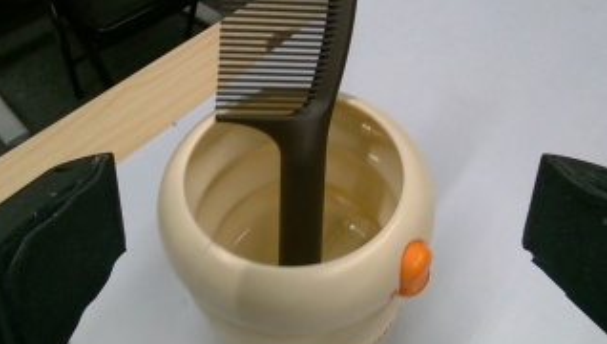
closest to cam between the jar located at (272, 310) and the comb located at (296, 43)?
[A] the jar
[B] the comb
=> A
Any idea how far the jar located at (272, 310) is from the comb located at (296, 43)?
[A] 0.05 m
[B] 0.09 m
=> B
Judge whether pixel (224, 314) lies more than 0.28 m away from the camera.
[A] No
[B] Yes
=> A
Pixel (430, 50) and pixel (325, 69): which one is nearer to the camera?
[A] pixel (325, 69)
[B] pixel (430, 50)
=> A
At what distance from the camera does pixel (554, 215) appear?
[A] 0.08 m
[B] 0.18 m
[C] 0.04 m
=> A
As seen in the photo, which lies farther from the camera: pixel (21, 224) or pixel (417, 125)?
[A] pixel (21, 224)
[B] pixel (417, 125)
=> B
